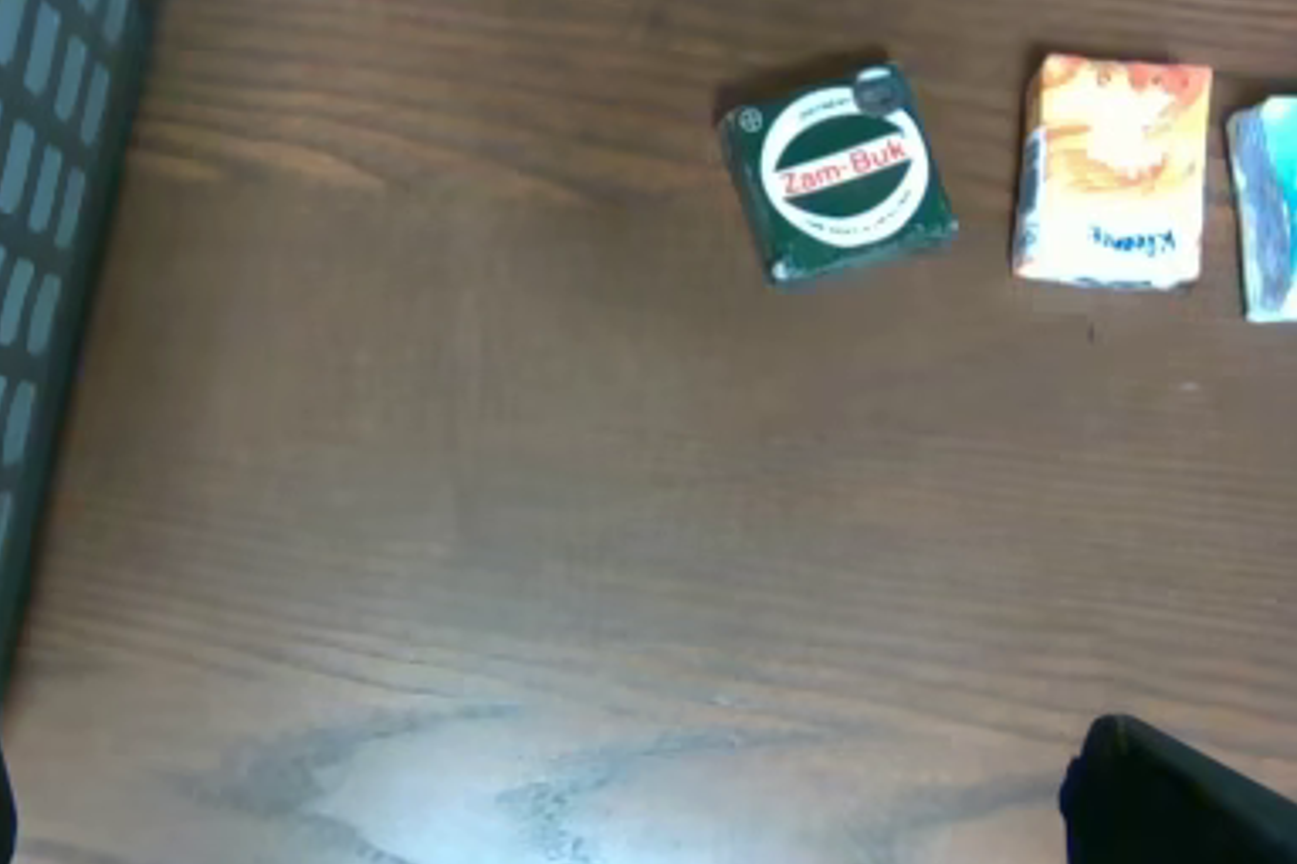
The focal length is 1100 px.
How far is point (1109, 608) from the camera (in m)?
0.37
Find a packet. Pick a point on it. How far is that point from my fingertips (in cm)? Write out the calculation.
Where the fingertips would meet: pixel (515, 782), depth ≈ 9.5 cm
Packet: pixel (1109, 221), depth ≈ 36.1 cm
Forward = object depth - fingertip depth = 36.1 - 9.5 = 26.6 cm
Right of the fingertips ≈ 19.4 cm
Down from the fingertips ≈ -9.0 cm
Distance = sqrt(forward^2 + right^2 + down^2) = sqrt(26.6^2 + 19.4^2 + (-9.0)^2) = 34.1 cm
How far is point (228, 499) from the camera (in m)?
0.40
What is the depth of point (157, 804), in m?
0.39
